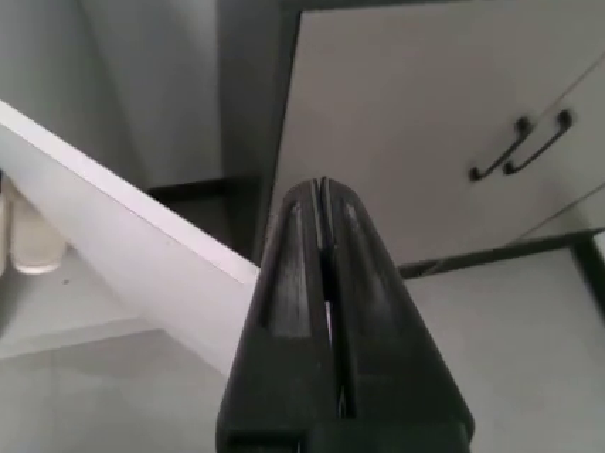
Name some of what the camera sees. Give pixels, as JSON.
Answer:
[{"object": "door", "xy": [105, 235]}]

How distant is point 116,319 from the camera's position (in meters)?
0.883

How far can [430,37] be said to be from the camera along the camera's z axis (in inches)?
13.94

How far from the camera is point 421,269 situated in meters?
1.079

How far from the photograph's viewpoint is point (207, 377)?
1.020 m
